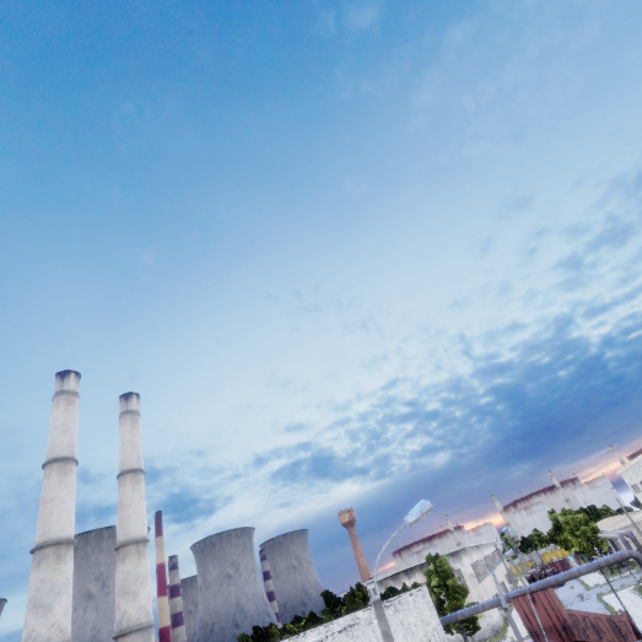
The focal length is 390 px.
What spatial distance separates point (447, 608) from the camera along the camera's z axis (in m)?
35.0

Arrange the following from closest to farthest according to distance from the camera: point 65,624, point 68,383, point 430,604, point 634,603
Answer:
point 65,624, point 430,604, point 68,383, point 634,603

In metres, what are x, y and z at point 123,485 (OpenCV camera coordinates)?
(-18.08, 15.23, 36.22)

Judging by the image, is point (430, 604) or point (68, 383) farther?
point (68, 383)

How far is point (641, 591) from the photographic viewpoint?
4047cm

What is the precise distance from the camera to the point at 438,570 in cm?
3814

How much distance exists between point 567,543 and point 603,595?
3458 centimetres

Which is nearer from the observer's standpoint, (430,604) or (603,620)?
(603,620)

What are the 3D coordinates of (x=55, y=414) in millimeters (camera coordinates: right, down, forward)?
(-22539, 8087, 33874)

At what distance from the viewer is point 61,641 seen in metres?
25.0

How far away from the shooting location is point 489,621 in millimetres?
47938

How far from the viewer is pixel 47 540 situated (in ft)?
91.6

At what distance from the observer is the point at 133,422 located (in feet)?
132

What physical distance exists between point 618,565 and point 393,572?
34269 millimetres

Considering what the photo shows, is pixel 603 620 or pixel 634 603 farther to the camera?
pixel 634 603

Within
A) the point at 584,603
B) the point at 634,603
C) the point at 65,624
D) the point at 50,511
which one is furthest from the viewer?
the point at 584,603

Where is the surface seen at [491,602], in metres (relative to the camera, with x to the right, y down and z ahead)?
(14.19, 23.48, 31.94)

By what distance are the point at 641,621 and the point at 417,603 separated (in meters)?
20.4

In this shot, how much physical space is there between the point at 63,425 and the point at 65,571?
1114 cm

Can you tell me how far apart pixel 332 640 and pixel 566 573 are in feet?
79.2

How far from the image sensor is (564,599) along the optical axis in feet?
178

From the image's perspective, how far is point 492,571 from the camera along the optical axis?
3430 cm

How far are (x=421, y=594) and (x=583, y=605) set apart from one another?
29851 millimetres
